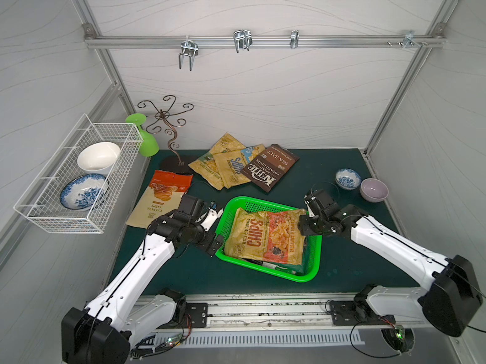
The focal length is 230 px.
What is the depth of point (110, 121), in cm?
93.1
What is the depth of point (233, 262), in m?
0.777
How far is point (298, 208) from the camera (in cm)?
90.4
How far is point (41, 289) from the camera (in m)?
0.604
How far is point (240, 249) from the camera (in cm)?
84.9
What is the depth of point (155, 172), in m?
1.128
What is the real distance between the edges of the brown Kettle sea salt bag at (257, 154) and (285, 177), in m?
0.193
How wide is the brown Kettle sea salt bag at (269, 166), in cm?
26.9
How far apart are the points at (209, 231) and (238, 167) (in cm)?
50.4
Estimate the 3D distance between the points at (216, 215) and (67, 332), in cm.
41.8
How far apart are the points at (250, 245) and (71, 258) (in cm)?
57.1
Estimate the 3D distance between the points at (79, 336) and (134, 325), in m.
0.099
